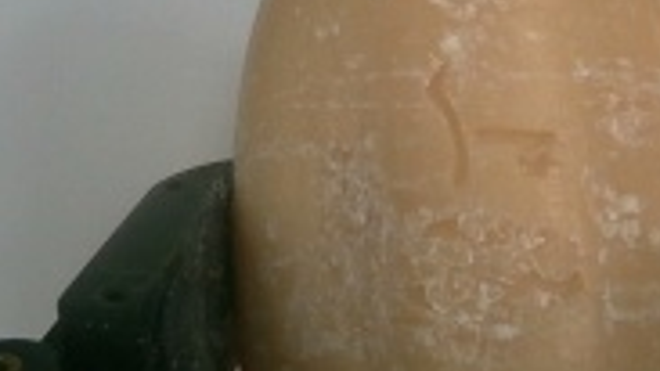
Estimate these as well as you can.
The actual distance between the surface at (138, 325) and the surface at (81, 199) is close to 13.3 centimetres.
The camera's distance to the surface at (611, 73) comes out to 7.4 centimetres.
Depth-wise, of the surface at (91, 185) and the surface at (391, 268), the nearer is the surface at (391, 268).
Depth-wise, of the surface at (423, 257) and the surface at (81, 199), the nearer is the surface at (423, 257).
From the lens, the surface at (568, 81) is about 7.2 centimetres away.
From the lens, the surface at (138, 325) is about 6.6 centimetres away.
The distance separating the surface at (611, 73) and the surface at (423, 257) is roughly 2.6 centimetres.
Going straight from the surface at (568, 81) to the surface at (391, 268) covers 2.4 centimetres.
